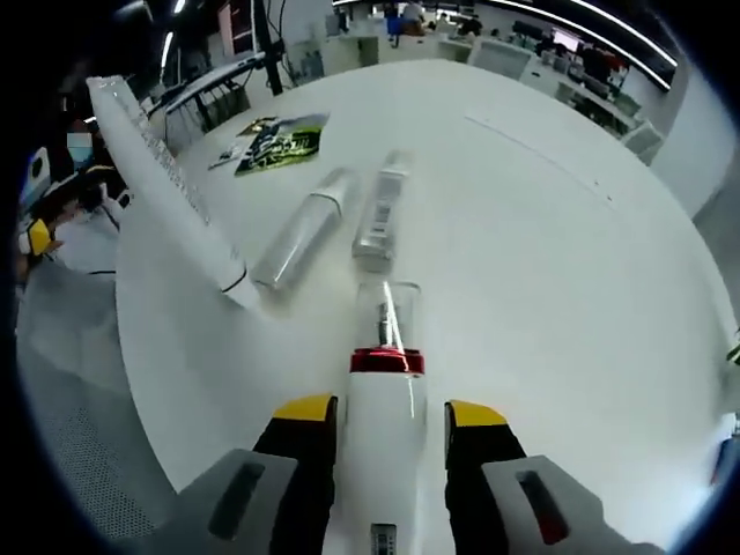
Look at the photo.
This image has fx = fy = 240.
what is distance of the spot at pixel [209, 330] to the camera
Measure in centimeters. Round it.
16 cm
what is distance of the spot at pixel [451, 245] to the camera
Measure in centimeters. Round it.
19 cm
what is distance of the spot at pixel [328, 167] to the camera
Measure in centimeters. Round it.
24 cm
